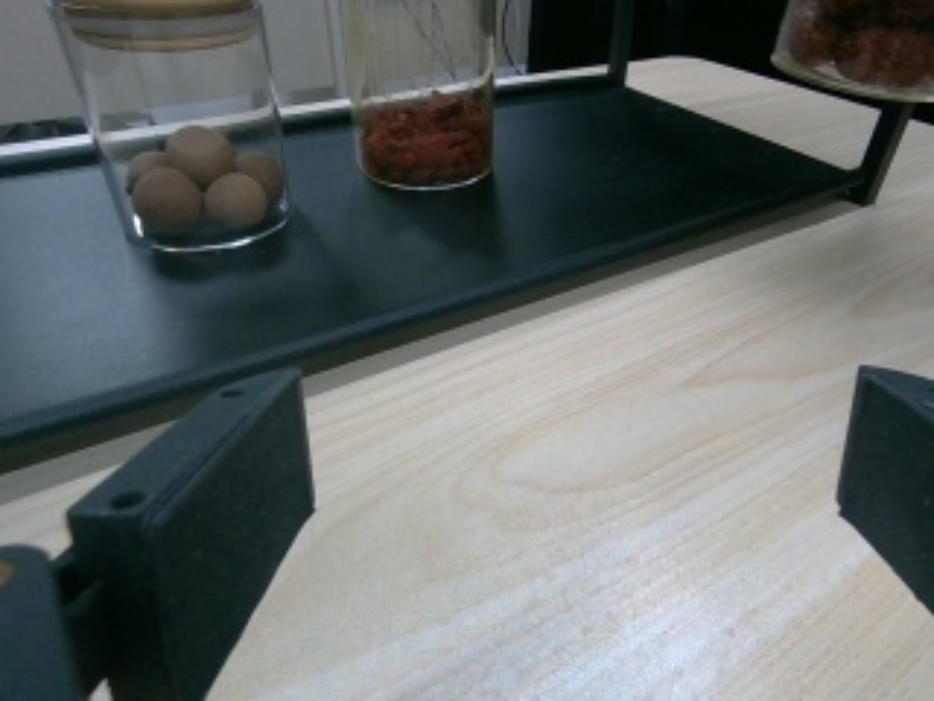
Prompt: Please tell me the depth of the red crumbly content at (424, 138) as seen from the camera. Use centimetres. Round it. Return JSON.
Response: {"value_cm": 27}

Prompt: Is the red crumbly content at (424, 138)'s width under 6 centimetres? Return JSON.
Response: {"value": true}

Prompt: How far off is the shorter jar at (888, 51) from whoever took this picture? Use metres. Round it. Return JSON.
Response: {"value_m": 0.21}

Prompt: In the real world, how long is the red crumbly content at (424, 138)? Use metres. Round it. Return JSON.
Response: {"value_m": 0.06}

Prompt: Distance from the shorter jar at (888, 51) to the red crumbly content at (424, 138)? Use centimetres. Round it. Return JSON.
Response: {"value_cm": 18}

